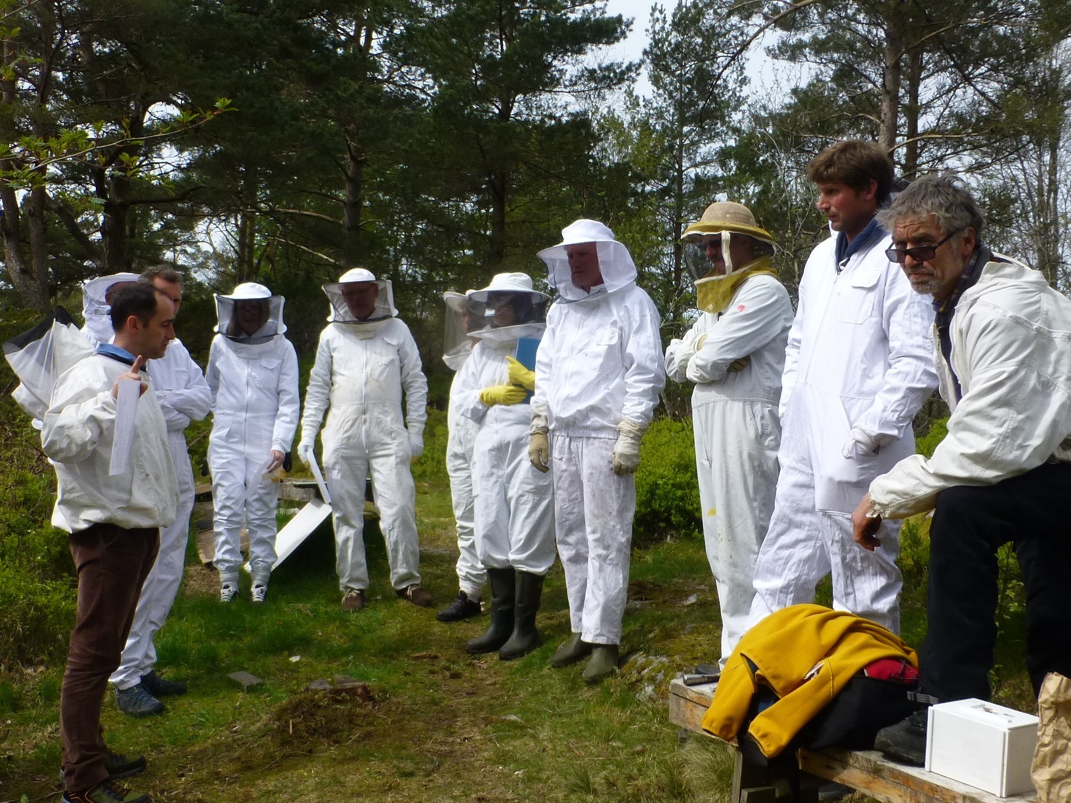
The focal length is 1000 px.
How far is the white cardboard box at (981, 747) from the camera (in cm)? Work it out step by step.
Opposite edges: (926, 746), (1035, 746)
True span ≈ 28.6 cm
Apparent span = 1035 - 926 = 109 px
Depth = focal length * true span / apparent span = 1000 * 28.6 / 109 = 262.4 cm
